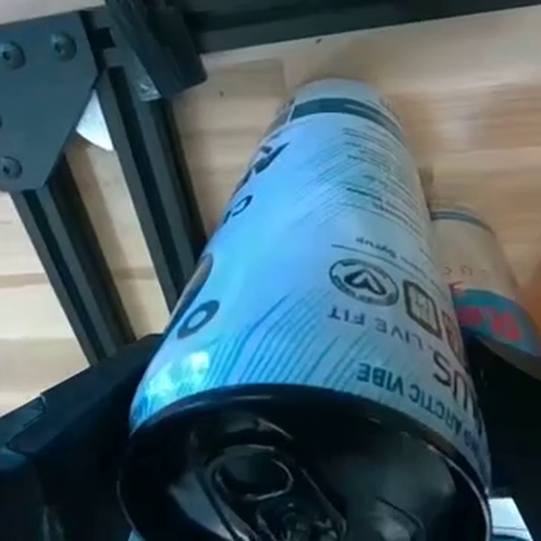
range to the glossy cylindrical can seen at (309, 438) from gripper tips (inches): 1.6
